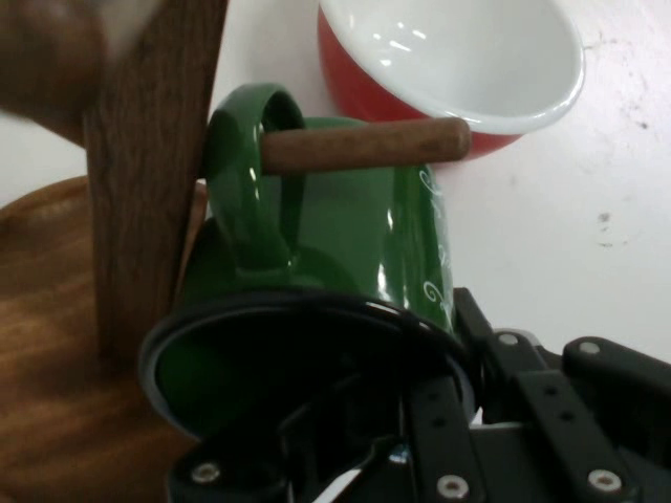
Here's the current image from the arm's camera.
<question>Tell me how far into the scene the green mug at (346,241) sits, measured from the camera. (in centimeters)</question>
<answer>Maybe 15.2 cm.</answer>
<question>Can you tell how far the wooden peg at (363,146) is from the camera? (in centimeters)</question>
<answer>About 14.4 cm.</answer>
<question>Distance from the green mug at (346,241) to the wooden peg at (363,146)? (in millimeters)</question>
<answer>About 23 mm, straight-line.</answer>
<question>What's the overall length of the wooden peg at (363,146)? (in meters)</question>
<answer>Roughly 0.049 m at its longest.</answer>
